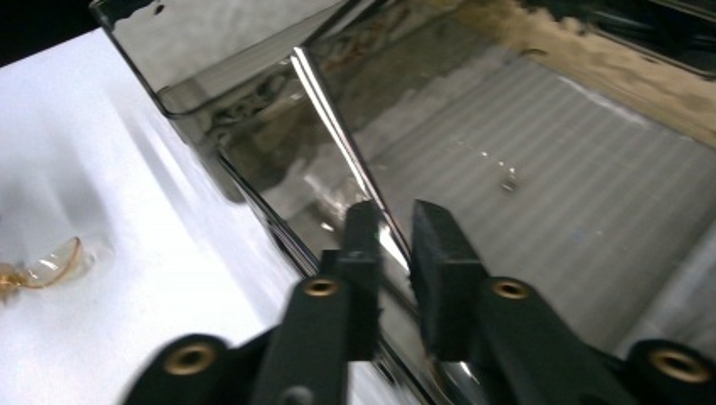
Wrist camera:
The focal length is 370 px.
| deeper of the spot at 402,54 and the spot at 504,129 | the spot at 504,129 |
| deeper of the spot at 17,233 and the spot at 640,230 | the spot at 17,233 |
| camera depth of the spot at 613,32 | 246 mm |
